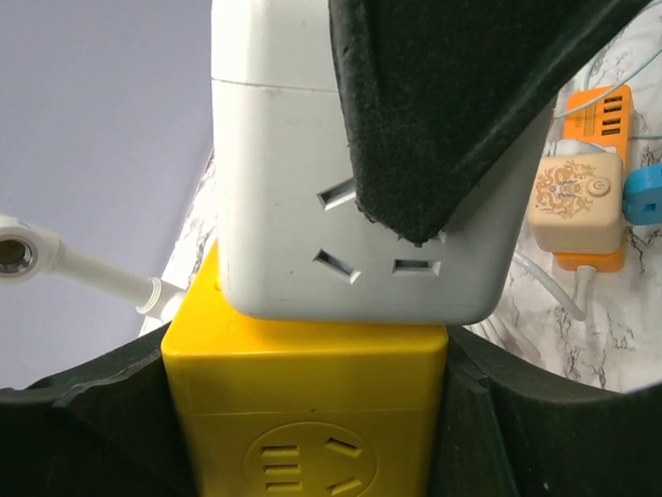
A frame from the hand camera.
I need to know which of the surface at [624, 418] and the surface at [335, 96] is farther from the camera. the surface at [335, 96]
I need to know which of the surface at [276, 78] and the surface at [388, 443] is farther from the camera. the surface at [388, 443]
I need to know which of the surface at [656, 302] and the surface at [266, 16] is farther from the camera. the surface at [656, 302]
